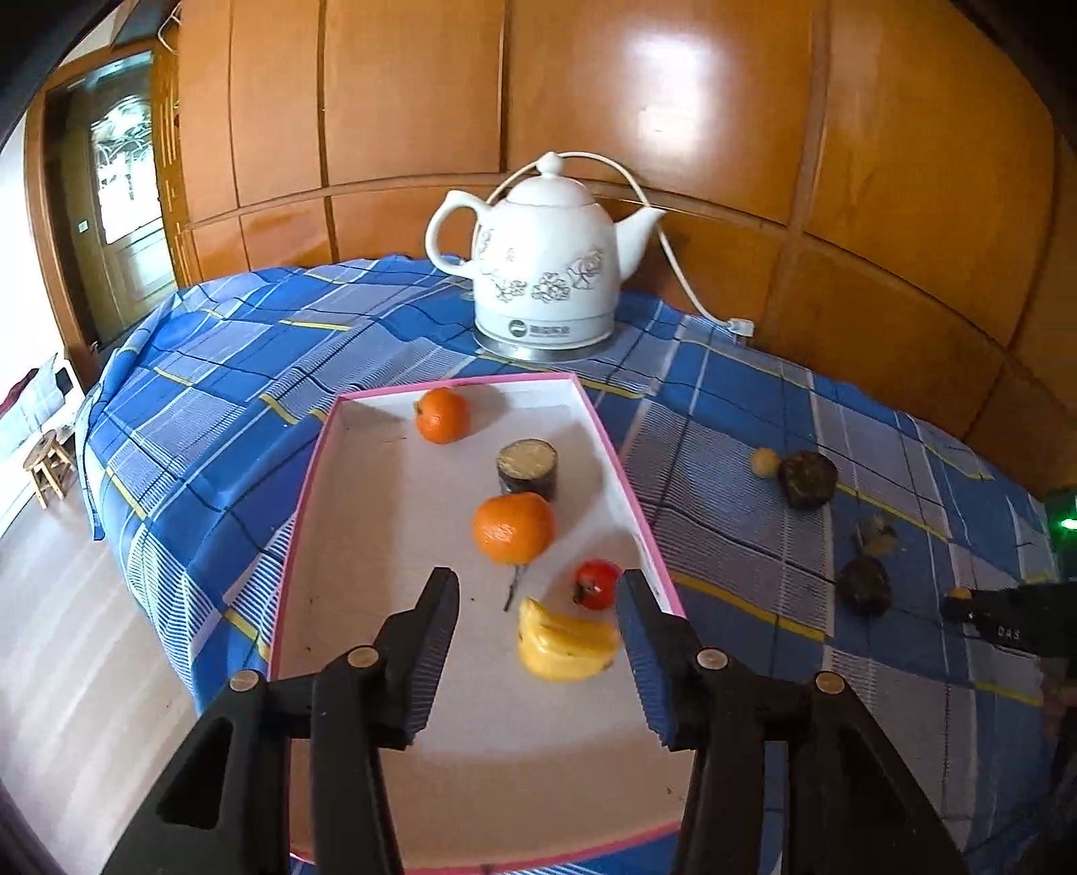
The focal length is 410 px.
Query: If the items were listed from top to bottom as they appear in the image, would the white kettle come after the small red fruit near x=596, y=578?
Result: No
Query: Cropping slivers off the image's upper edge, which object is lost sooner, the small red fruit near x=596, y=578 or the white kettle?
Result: The white kettle
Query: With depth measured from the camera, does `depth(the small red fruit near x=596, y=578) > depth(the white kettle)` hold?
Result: No
